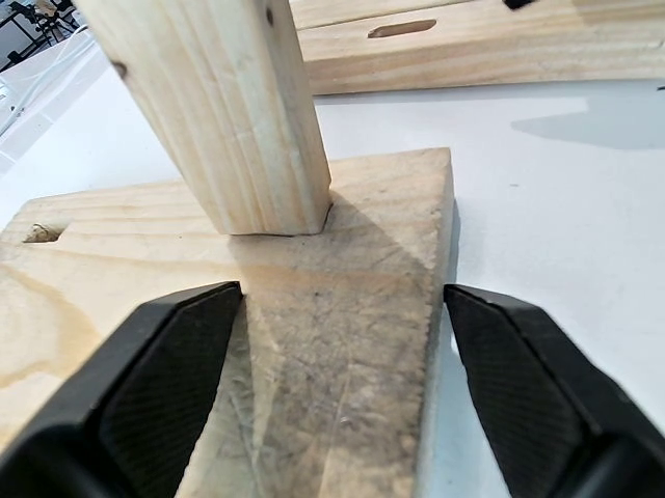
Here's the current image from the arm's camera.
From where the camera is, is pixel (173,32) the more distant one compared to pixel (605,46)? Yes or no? no
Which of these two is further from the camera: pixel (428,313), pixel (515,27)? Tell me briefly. In this photo, of pixel (428,313) and pixel (515,27), the more distant one is pixel (515,27).
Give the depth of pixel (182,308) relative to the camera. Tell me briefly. From the viewpoint of this photo, pixel (182,308) is 2.8 in away.
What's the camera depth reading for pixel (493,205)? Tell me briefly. Along the camera's viewing axis, pixel (493,205) is 5.1 in out.
